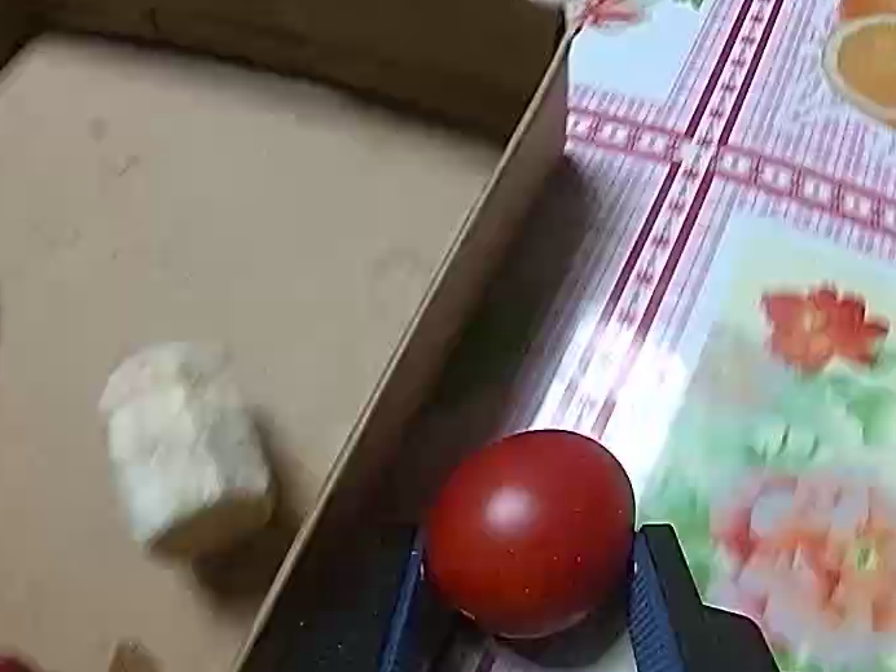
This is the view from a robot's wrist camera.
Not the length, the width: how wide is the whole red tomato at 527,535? Roughly 3.0 cm.
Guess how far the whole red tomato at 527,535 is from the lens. Roughly 10.7 cm from the viewpoint.
